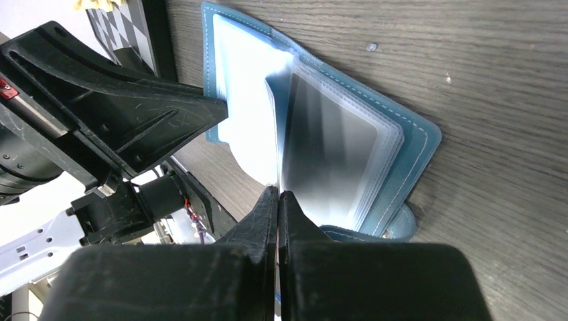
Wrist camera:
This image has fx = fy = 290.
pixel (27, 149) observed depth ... 17.7 cm
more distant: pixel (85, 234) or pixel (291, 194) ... pixel (85, 234)
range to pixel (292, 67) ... 14.5 cm
